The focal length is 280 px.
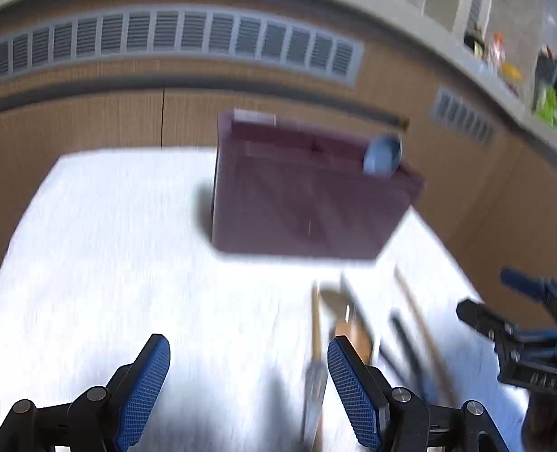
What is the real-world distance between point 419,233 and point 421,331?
0.607 feet

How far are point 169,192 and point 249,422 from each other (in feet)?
0.831

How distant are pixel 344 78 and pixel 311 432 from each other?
1.517 ft

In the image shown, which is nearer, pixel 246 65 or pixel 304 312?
pixel 304 312

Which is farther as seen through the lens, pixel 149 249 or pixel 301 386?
pixel 149 249

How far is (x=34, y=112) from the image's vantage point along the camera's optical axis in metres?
0.271

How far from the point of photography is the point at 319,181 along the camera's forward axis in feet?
0.674

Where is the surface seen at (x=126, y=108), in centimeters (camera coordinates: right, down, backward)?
(-21.2, -18.0, -33.6)

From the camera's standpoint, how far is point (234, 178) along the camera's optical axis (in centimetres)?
19.3

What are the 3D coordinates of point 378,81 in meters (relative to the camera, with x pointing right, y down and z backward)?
(0.178, -0.255, -0.415)

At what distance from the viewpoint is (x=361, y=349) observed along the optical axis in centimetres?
19.5

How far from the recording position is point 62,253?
191 millimetres

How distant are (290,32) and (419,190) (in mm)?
289

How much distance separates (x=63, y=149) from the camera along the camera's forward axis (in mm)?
328

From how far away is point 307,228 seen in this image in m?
0.235

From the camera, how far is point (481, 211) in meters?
0.685

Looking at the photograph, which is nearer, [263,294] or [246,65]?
[263,294]
